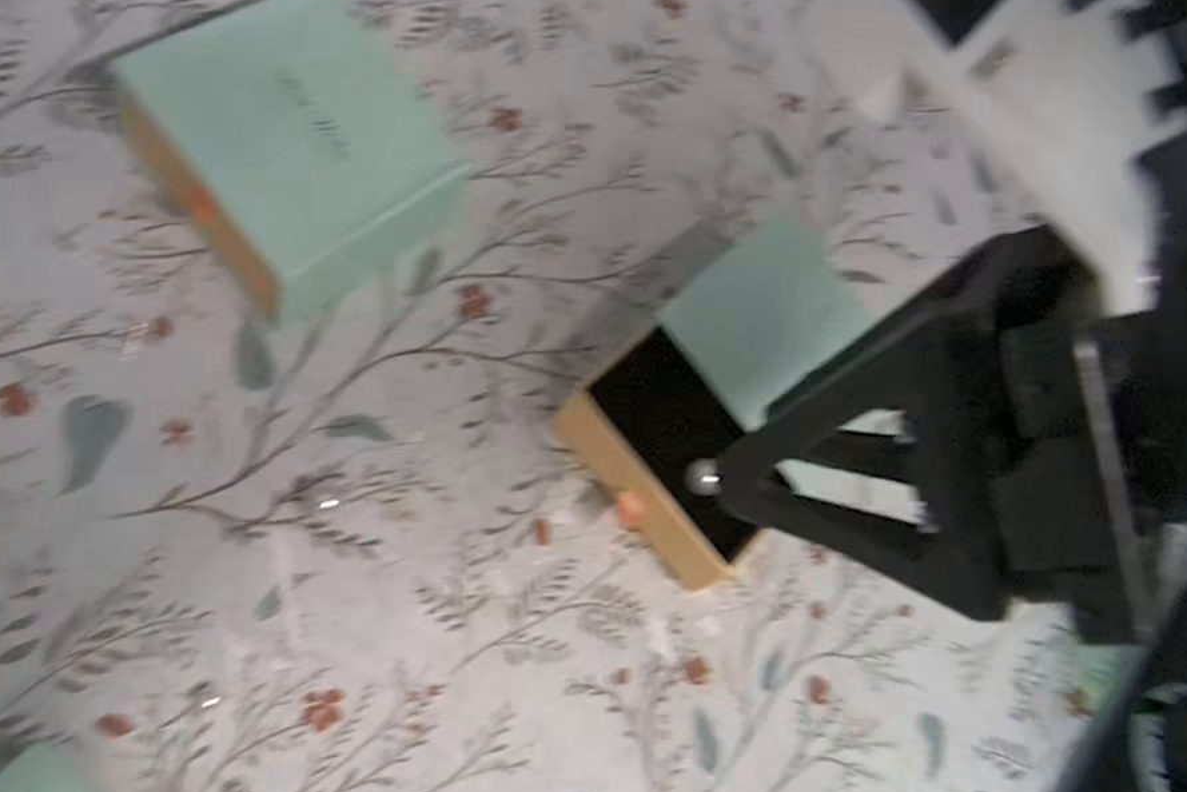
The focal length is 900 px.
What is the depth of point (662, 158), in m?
0.427
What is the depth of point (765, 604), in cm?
37.5
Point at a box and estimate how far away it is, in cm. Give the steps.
Location: (275, 119)
Edges: (185, 212), (392, 60)
Span in the image = √((392 − 185)² + (212 − 60)²) = 257 px
Physical span ≈ 9.5 cm
Distance = focal length × physical span / span in the image = 900 × 9.5 / 257 = 33.3 cm
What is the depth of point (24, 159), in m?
0.317
